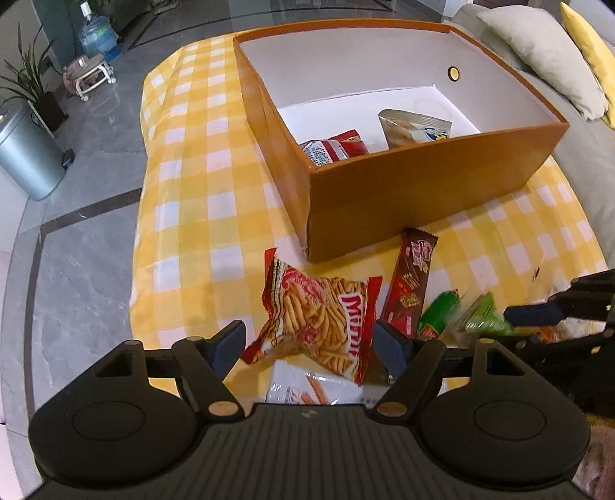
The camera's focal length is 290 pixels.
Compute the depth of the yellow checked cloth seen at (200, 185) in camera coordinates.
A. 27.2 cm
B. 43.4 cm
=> A.
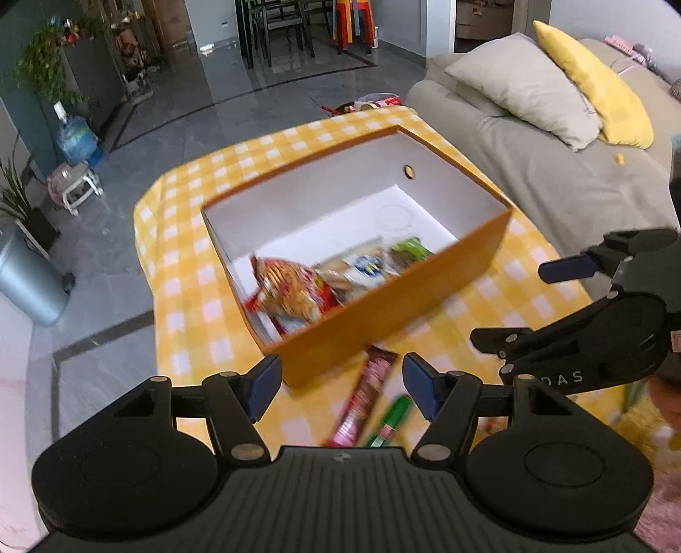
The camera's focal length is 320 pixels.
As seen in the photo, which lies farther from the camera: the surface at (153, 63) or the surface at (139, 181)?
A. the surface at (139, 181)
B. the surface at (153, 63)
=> B.
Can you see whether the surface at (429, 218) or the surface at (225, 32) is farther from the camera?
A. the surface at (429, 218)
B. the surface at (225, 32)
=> B.
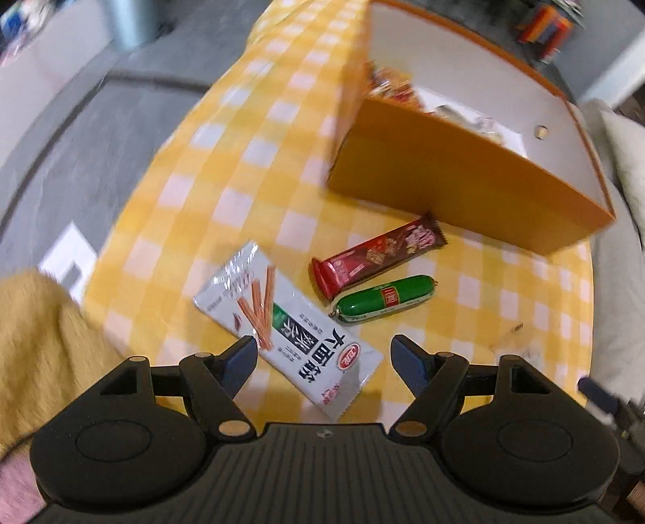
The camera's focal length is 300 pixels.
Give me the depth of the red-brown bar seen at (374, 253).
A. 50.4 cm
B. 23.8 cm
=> B.
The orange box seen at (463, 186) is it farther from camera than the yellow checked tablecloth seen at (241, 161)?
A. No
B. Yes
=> A.
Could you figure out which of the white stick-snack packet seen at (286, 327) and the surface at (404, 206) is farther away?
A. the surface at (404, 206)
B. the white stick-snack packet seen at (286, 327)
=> A.
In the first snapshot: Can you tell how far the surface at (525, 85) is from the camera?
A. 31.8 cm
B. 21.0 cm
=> B.
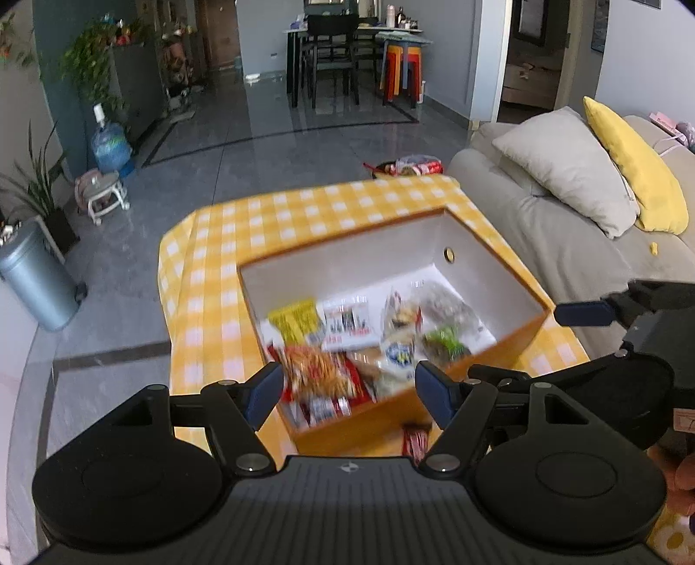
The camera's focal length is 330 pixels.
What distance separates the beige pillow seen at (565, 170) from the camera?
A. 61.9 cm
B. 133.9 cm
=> A.
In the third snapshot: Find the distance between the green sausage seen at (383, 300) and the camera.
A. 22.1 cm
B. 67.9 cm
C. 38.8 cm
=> A.
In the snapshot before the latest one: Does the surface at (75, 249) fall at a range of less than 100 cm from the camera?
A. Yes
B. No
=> A.
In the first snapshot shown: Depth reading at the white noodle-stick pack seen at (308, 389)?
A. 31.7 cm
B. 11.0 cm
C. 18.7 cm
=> C.
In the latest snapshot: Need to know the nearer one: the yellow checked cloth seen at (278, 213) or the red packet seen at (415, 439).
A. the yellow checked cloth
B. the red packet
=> B.
